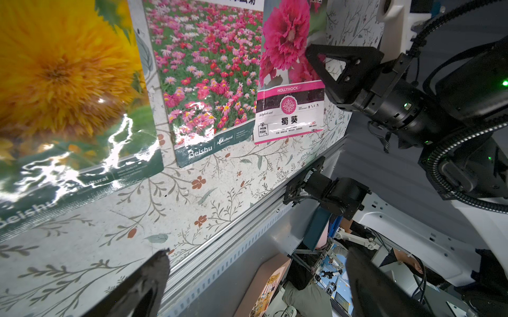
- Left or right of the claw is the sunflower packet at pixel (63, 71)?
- Compared with the jaws, the sunflower packet at pixel (63, 71) is off to the left.
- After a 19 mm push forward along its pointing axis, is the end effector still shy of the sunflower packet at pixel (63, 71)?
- yes
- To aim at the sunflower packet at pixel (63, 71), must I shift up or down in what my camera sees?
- To line up on the sunflower packet at pixel (63, 71), the camera view shows the gripper should go up.
